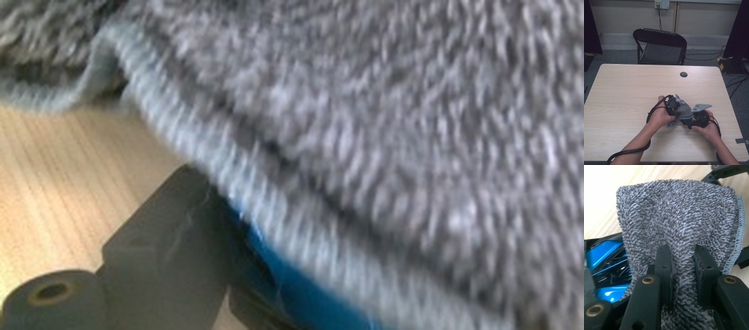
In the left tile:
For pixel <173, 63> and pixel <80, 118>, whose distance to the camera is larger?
Pixel <80, 118>

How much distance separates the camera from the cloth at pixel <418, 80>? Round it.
0.07 metres

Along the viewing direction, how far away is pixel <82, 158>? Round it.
0.13 metres

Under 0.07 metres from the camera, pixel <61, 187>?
Nope

